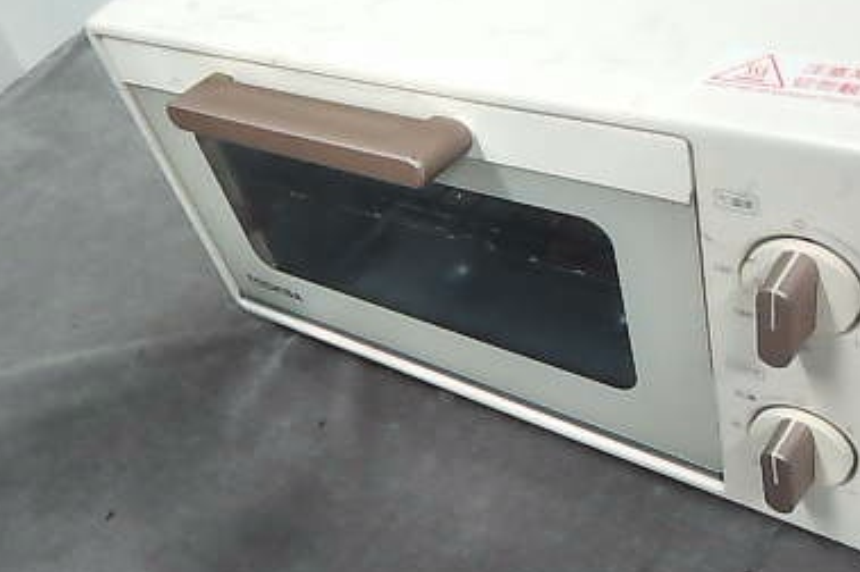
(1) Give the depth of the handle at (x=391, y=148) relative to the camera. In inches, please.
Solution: 13.5
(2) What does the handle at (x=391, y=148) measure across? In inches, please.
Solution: 0.9
